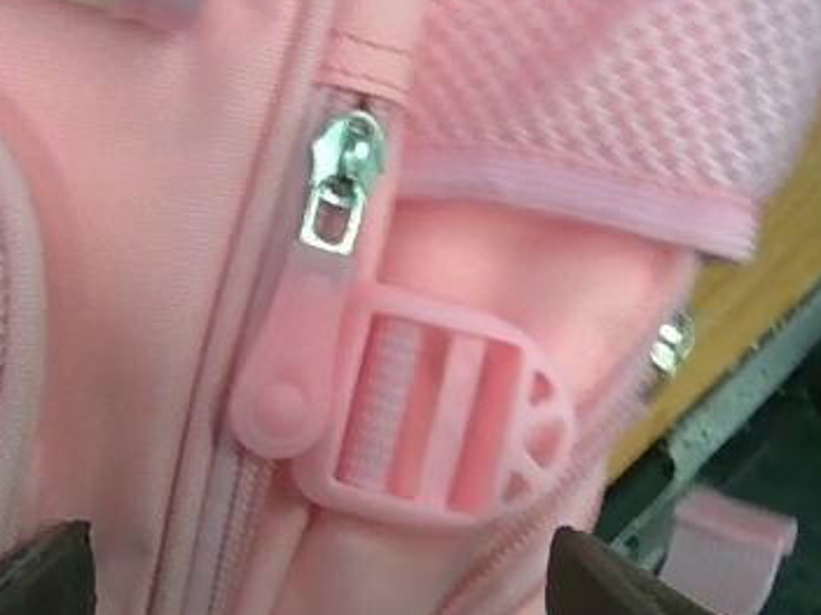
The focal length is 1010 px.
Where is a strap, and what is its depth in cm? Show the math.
Position in the image: (733, 543)
Opposite edges: (674, 527), (774, 577)
Size in the image = √((774 - 674)² + (577 - 527)²) = 112 px
Actual size ≈ 3.0 cm
Depth = focal length × actual size / size in the image = 1010 × 3.0 / 112 = 27.1 cm
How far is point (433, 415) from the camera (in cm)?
14.9
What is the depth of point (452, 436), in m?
0.150
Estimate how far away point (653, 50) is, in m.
0.147
